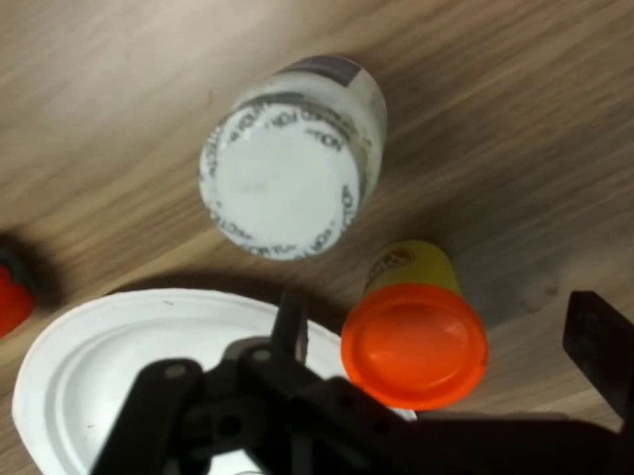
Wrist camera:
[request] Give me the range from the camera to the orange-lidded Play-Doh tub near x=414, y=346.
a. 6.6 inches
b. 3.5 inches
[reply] a
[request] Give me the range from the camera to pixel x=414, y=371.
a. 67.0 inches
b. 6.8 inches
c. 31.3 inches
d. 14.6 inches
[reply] b
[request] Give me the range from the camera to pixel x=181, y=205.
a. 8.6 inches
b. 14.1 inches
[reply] a
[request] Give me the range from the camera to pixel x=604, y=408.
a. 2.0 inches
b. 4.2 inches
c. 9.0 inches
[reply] c
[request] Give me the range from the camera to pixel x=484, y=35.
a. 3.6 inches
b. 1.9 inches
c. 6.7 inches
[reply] c
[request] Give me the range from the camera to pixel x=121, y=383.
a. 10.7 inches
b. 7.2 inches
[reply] a
